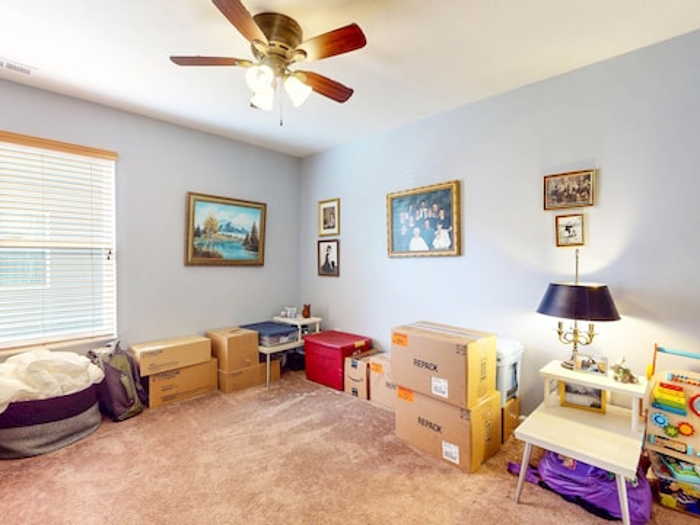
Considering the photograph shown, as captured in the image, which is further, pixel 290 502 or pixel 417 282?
pixel 417 282

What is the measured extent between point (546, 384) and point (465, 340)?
541 millimetres

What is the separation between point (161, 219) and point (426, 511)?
124 inches

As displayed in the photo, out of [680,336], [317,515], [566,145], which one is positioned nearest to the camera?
[317,515]

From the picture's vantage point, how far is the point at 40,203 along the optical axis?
2.68m

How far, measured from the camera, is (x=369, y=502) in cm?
185

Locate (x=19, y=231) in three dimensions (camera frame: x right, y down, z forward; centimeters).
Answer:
(-247, -24, 258)

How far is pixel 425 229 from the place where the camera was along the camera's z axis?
3.21m

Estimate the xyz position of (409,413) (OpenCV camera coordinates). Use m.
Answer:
(0.41, 1.04, 2.42)

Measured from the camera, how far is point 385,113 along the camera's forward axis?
3072mm

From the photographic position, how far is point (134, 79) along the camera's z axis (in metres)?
2.48

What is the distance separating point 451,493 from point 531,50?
8.62 feet

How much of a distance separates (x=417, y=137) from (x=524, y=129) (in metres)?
0.93

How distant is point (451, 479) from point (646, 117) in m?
2.46

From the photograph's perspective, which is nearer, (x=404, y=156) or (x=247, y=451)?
(x=247, y=451)

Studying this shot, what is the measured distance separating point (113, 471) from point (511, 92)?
3702mm

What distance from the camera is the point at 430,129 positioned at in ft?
10.4

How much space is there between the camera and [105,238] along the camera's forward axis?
3.02m

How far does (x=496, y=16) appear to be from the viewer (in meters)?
1.85

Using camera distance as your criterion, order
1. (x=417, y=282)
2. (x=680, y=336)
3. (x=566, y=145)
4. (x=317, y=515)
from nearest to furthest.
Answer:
1. (x=317, y=515)
2. (x=680, y=336)
3. (x=566, y=145)
4. (x=417, y=282)

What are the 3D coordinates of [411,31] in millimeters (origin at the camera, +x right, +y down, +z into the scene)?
(344, -1293, 1961)

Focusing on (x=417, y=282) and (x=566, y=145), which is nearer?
(x=566, y=145)

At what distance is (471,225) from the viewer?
2.93m
